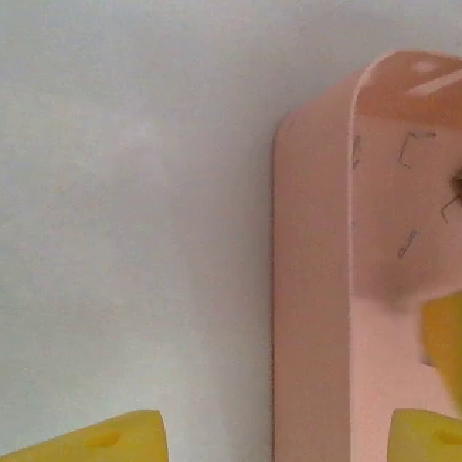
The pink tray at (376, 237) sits 10.6 centimeters from the gripper's fingertips.
